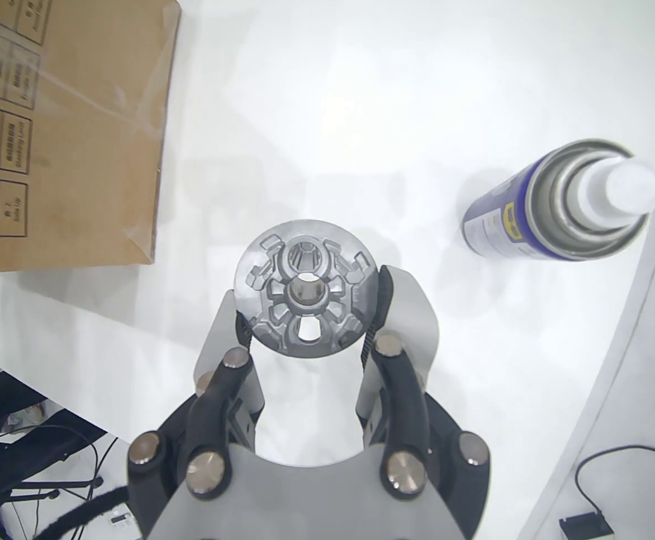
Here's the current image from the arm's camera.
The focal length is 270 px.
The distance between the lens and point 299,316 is 0.106 meters.
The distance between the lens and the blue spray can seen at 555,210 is 0.097 meters.
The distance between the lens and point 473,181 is 0.185 meters.
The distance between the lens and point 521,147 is 0.174 meters.
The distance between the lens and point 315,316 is 0.107 meters.
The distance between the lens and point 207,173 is 0.232 meters.
